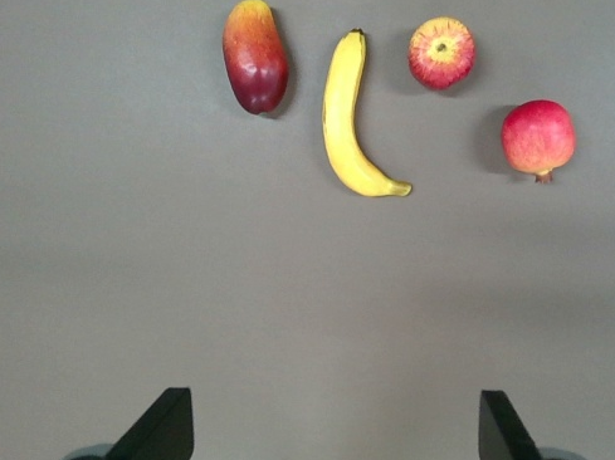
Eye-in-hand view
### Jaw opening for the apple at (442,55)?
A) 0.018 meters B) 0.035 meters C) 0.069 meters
C

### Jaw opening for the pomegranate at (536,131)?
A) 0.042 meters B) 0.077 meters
B

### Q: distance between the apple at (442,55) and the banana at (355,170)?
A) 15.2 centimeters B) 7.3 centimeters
A

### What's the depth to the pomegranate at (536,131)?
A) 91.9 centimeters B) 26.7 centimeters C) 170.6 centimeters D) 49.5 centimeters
D

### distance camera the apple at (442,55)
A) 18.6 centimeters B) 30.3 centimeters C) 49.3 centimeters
C

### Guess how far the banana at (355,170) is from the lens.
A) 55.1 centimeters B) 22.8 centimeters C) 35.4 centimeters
A

